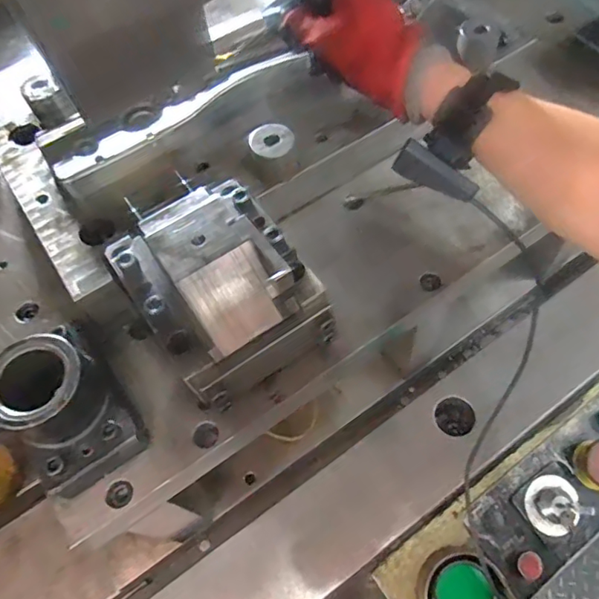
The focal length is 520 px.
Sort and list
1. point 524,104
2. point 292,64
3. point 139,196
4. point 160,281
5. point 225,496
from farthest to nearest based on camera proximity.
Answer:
point 225,496 > point 292,64 > point 139,196 > point 160,281 > point 524,104

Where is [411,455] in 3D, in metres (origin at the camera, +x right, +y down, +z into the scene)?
(0.139, 0.193, 0.622)

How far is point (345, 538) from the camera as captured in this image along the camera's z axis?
59.3cm

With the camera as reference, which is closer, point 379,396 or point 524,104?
point 524,104

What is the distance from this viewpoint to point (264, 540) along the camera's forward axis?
1.942 feet

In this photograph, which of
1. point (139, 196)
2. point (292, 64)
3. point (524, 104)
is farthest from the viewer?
point (292, 64)

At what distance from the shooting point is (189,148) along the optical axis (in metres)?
0.504

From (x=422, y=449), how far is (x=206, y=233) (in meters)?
0.394

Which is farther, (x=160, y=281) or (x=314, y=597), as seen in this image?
(x=314, y=597)

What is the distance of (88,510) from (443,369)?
0.474m

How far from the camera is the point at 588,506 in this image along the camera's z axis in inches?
23.21

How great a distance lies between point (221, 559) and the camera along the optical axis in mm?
583

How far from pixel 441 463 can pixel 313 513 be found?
16.5 centimetres

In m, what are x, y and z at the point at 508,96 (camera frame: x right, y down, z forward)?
(0.146, -0.140, 0.354)

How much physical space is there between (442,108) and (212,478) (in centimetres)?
45.1

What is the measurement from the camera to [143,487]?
41.3 centimetres

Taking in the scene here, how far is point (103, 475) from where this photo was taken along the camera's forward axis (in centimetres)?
41.2

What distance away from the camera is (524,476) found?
60.9cm

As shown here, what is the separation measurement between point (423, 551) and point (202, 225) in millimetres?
448

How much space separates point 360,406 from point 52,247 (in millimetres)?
377

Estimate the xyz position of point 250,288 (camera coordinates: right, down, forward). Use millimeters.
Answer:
(-37, -7, 398)

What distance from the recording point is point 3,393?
1.272 feet
